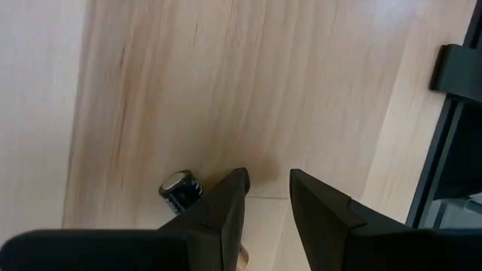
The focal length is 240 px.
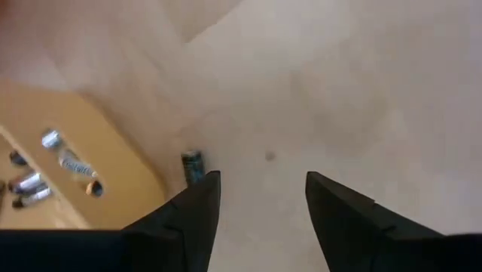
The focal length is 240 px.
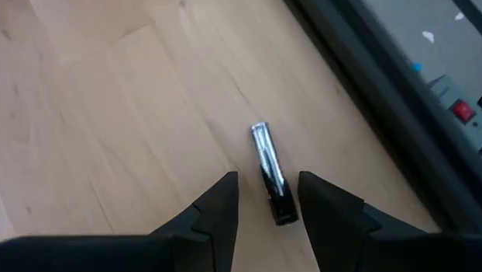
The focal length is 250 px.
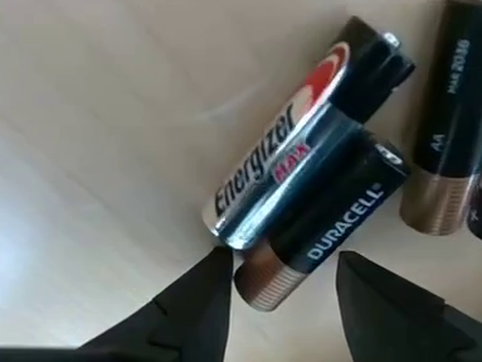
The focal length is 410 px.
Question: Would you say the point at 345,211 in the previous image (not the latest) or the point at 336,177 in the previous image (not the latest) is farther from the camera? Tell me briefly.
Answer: It would be the point at 336,177 in the previous image (not the latest).

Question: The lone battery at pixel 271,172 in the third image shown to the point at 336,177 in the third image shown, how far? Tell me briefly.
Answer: Somewhere around 1.2 in.

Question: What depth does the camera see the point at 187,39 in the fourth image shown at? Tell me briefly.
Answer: The point at 187,39 in the fourth image shown sits about 3.1 in away.

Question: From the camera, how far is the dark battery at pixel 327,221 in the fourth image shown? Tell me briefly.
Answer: I'd say 3.6 in.

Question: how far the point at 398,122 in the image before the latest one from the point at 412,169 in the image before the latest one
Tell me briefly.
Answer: Close to 0.9 in.

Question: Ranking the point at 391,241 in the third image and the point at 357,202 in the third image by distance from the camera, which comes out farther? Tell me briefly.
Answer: My answer is the point at 357,202 in the third image.

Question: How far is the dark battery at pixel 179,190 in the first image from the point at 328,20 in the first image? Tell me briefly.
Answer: The distance is about 3.7 in.

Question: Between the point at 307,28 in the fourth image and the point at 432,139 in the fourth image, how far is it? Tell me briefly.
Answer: That's roughly 1.4 in.

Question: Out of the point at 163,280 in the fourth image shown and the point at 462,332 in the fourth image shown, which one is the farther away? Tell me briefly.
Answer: The point at 163,280 in the fourth image shown, I'd say.

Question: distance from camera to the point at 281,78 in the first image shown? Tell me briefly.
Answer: The depth is 4.1 in.

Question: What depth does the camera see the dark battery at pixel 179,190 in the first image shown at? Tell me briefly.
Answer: I'd estimate 3.7 in.

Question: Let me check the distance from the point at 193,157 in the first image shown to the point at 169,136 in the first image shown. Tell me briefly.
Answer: It comes to 0.5 in.

